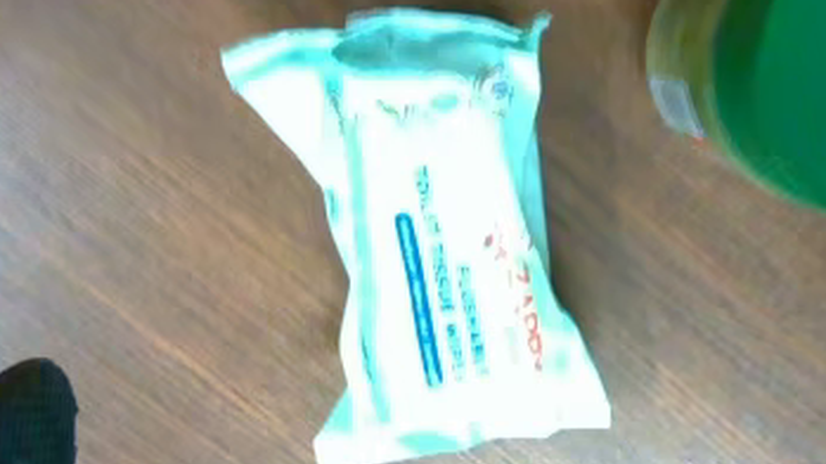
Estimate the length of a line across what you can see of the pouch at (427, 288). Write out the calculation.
Actual size: about 12.5 cm
Edges: (380, 12), (455, 450)
Size in the image = sqrt((455 - 380)^2 + (450 - 12)^2) = 444 px
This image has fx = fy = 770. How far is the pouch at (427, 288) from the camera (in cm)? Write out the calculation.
Depth = focal length * actual size / size in the image = 770 * 12.5 / 444 = 21.7 cm
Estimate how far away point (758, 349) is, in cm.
24.6
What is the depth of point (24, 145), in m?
0.223
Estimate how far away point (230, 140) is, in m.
0.227
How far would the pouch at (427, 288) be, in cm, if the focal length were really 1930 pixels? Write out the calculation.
Depth = focal length * actual size / size in the image = 1930 * 12.5 / 444 = 54.3 cm
